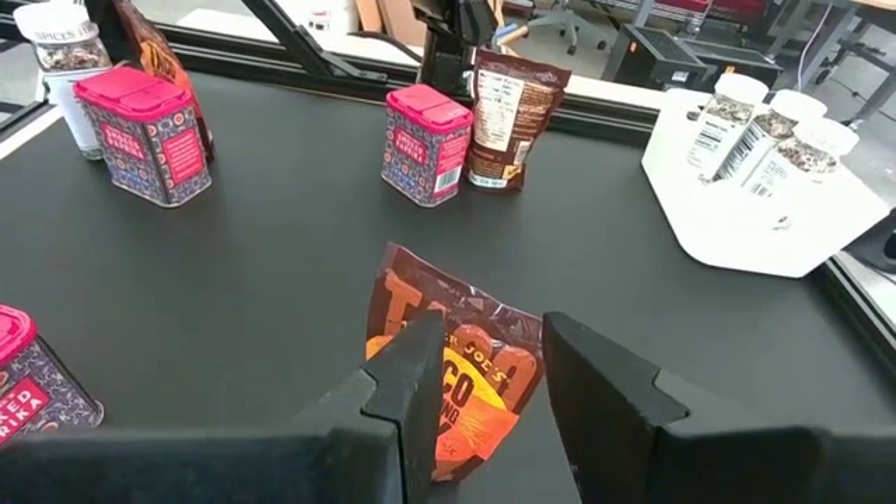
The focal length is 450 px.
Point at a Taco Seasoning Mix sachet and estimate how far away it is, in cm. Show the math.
Position in the image: (518, 84)
Opposite edges: (491, 191), (524, 59)
Size in pixels = sqrt((524 - 491)^2 + (191 - 59)^2) = 136 px
Actual size: about 11.8 cm
Depth = focal length * actual size / size in pixels = 450 * 11.8 / 136 = 39.0 cm
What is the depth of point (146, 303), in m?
0.29
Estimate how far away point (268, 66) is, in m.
0.51
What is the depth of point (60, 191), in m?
0.34
